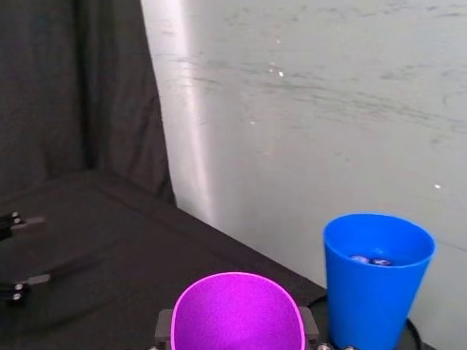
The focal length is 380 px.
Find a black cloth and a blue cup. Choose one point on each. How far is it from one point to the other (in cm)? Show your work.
Black cloth: at (120, 251), depth ≈ 55.5 cm
Blue cup: at (372, 296), depth ≈ 21.3 cm
Gap across the image ≈ 22.4 cm
Depth gap = 55.5 - 21.3 = 34.2 cm
Total distance = √(gap across the image² + depth gap²) = √(22.4² + 34.2²) = 40.9 cm
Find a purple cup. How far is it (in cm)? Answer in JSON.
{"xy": [237, 335], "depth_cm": 17.2}
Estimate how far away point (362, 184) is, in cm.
67.1
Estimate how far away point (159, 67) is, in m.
1.070
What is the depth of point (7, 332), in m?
0.423
